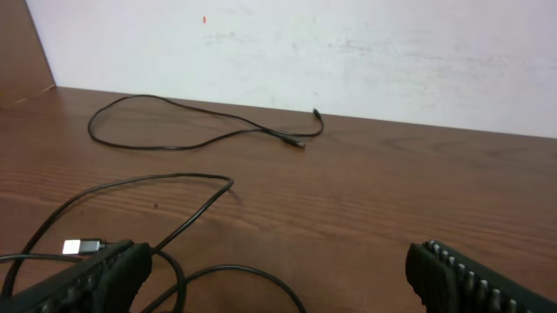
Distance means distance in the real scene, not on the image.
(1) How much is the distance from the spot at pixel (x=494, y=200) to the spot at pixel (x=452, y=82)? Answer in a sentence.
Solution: A string stretched from the spot at pixel (x=494, y=200) to the spot at pixel (x=452, y=82) would measure 10.1 inches.
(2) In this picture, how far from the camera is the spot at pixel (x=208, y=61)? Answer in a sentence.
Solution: The distance from the camera to the spot at pixel (x=208, y=61) is 22.9 inches.
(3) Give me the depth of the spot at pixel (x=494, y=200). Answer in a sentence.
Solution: From the viewpoint of this photo, the spot at pixel (x=494, y=200) is 15.9 inches away.
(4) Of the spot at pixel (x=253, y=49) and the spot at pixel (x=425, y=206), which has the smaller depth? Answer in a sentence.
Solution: The spot at pixel (x=253, y=49) and the spot at pixel (x=425, y=206) differ in depth, and the closer of them is the spot at pixel (x=425, y=206).
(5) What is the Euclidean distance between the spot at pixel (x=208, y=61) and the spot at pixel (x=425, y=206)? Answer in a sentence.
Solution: The direct distance between the spot at pixel (x=208, y=61) and the spot at pixel (x=425, y=206) works out to 18.8 inches.
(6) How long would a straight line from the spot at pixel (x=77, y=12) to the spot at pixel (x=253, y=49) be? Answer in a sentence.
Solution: The actual distance between the spot at pixel (x=77, y=12) and the spot at pixel (x=253, y=49) is close to 14.1 inches.
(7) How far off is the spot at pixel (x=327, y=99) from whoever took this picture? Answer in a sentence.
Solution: The spot at pixel (x=327, y=99) appears at a camera distance of 23.4 inches.
